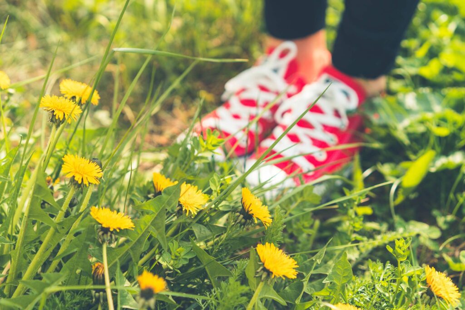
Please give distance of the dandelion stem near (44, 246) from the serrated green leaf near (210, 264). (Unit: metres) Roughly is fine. 0.15 metres.
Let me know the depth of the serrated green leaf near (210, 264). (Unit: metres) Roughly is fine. 0.59 metres.
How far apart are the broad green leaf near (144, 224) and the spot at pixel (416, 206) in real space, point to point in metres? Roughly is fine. 0.43 metres.
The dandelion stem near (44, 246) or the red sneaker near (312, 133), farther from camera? The red sneaker.
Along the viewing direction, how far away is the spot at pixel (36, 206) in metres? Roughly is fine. 0.56 metres.
